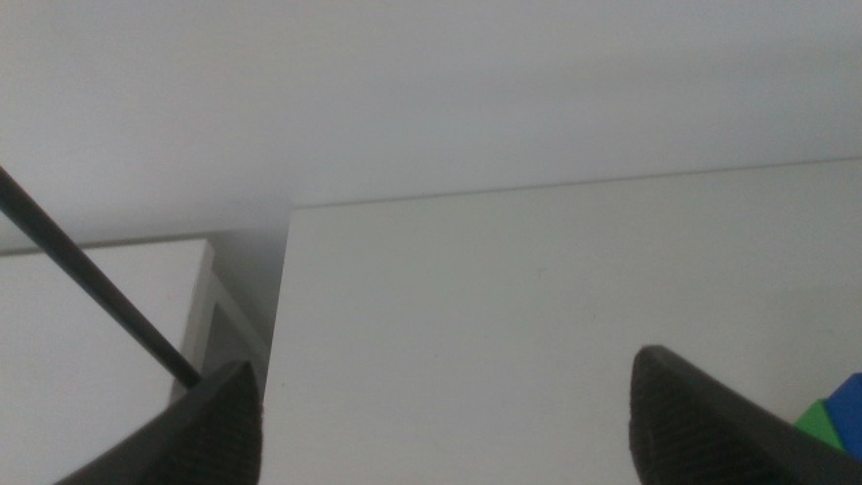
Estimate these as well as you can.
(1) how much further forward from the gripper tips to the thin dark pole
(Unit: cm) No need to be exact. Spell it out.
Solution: Twenty-six centimetres.
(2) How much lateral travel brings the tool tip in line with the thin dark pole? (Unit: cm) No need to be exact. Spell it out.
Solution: Left twenty-six centimetres.
